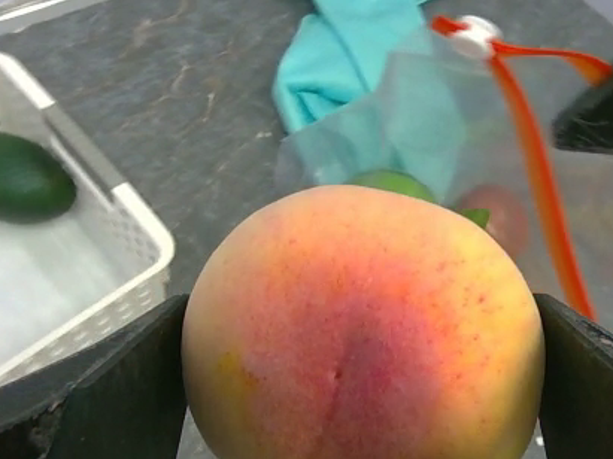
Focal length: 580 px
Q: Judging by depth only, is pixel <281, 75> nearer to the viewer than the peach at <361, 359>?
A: No.
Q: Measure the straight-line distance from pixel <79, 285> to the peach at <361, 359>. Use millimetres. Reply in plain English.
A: The segment joining pixel <79, 285> and the peach at <361, 359> has a length of 369 millimetres.
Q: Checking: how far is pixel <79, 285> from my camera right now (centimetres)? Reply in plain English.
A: The camera is separated from pixel <79, 285> by 43.2 centimetres.
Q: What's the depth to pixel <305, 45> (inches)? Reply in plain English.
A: The camera is separated from pixel <305, 45> by 20.6 inches.
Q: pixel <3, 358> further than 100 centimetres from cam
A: No.
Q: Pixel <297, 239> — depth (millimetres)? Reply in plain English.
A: Looking through the camera, pixel <297, 239> is about 115 millimetres away.
